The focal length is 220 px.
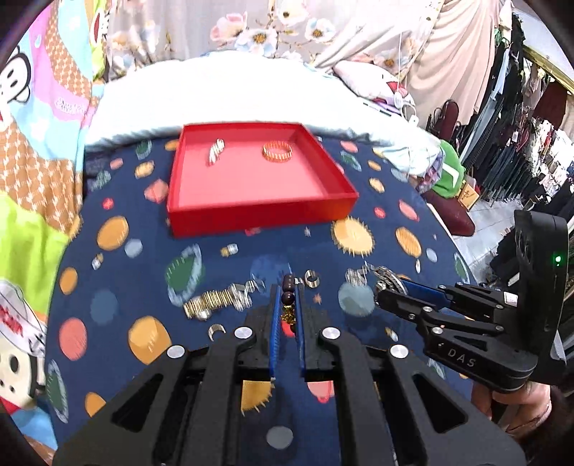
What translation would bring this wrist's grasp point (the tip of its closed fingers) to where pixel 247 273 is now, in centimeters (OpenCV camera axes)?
(-4.4, 1.0, 11.0)

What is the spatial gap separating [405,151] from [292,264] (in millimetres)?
597

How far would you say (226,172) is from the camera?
0.35 meters

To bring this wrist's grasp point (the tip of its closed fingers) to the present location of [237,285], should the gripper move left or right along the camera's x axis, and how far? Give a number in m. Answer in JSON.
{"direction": "left", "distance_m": 0.053}

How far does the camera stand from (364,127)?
0.55 meters

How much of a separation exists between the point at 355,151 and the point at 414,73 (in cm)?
105.5

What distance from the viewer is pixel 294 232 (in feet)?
0.95

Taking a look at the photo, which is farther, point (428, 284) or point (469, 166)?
point (469, 166)

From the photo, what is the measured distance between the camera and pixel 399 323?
0.23 metres

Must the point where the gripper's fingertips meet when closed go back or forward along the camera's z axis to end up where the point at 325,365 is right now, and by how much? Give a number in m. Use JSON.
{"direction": "back", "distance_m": 0.067}

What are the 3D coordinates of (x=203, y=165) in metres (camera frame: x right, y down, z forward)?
(-0.144, -0.117, 0.348)

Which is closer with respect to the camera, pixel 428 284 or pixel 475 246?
pixel 428 284

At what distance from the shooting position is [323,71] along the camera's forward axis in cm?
100.3

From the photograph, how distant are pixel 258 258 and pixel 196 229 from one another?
0.08 m

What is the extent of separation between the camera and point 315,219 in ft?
0.98

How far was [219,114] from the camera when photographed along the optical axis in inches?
16.43

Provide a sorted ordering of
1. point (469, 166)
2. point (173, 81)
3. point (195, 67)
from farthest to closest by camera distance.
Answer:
point (469, 166)
point (195, 67)
point (173, 81)

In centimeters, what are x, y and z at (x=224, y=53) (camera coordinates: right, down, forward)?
(-31.8, -91.1, 81.4)

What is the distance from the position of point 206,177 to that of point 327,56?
1.14 m

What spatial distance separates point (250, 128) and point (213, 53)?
0.88m

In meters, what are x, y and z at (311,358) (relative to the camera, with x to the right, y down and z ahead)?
(0.008, 0.043, 0.067)

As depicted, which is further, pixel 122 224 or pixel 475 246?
pixel 475 246

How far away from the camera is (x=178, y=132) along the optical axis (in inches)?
15.17

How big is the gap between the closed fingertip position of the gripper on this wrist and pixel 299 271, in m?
0.12

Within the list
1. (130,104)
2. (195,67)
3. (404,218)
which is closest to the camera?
(404,218)

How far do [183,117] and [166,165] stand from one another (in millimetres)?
140

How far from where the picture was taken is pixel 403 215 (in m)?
0.37
